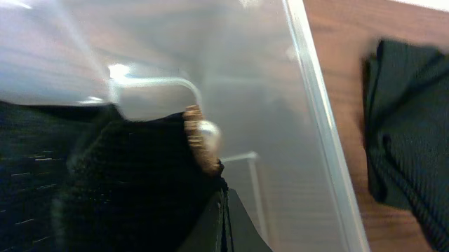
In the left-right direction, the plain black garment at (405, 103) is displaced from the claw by nineteen centimetres right.
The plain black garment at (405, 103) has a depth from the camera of twenty-three centimetres.
